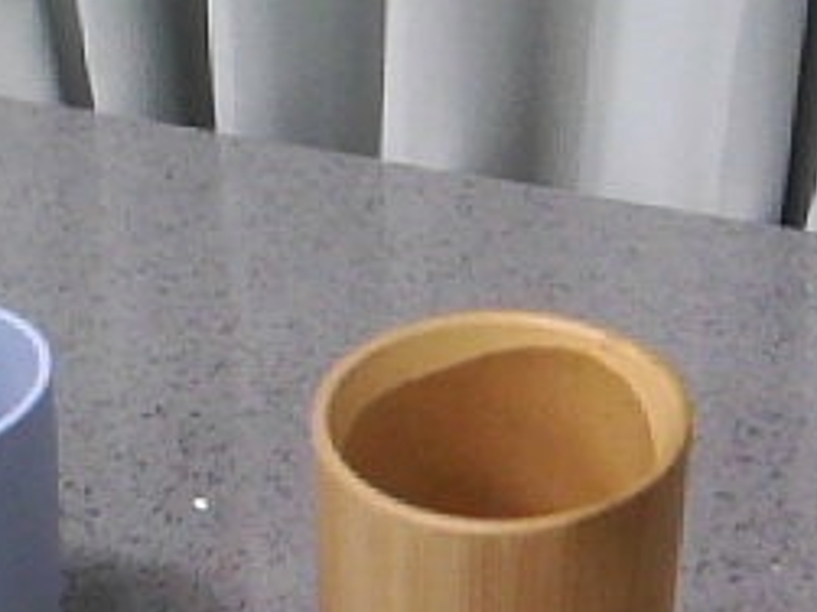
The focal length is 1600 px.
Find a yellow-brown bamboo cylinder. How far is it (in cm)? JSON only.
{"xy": [499, 450], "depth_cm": 38.0}
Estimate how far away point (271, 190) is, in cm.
70.3
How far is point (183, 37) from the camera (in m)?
0.779
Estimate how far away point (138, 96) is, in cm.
77.3
